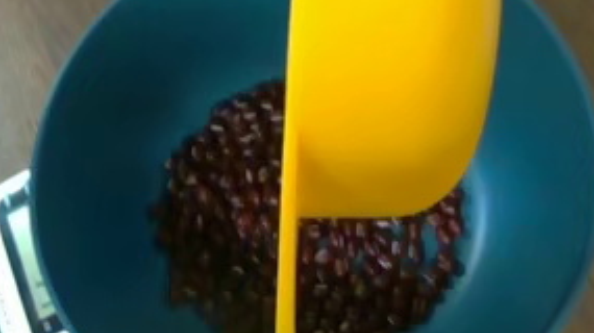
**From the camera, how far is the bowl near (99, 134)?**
Approximately 24 centimeters

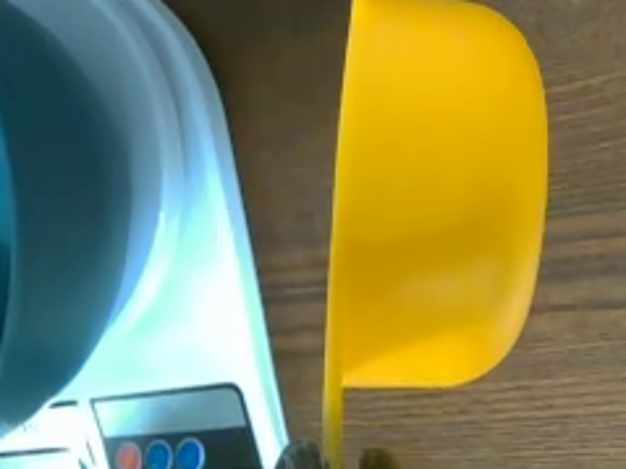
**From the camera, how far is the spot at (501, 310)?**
Approximately 11 centimeters

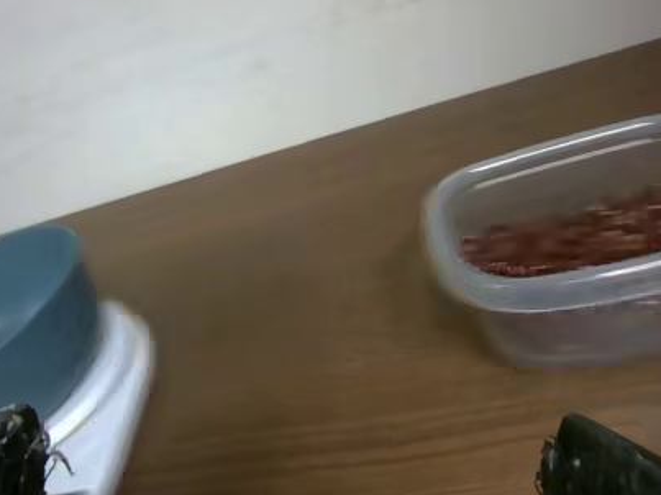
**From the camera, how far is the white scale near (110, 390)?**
Approximately 32 centimeters

